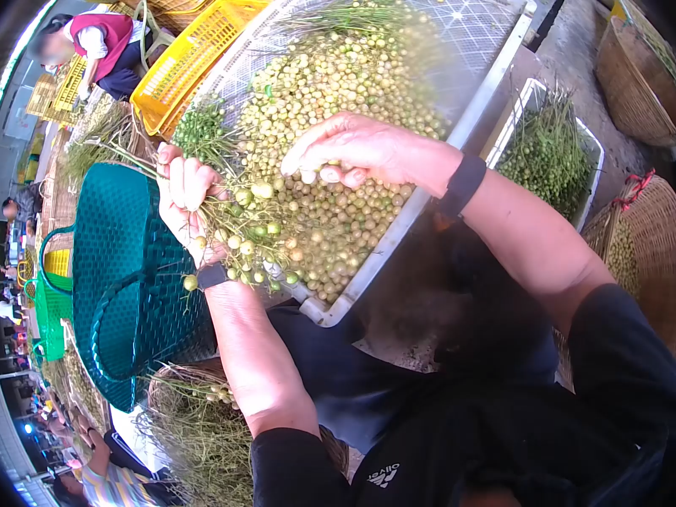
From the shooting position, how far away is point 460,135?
0.326 m

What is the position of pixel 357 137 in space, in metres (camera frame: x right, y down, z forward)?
(0.016, -0.097, 0.203)

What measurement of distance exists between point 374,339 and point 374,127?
630 mm

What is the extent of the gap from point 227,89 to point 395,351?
2.692 feet

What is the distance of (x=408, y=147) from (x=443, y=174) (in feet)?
0.123

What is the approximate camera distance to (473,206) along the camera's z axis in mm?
205

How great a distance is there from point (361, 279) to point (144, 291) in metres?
0.409

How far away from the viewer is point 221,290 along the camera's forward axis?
0.264m

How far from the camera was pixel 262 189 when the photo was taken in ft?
1.386

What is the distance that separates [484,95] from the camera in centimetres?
30.3

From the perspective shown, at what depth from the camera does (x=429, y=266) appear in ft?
2.210

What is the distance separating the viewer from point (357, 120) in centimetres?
21.2

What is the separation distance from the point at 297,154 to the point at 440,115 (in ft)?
0.872

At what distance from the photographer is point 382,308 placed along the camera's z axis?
716mm

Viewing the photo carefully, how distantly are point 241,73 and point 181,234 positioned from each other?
486mm

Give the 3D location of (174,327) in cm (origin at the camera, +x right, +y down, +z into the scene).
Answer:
(-40.0, 18.5, 52.9)

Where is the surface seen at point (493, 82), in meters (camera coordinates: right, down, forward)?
(0.252, -0.272, 0.294)

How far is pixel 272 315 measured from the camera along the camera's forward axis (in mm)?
370
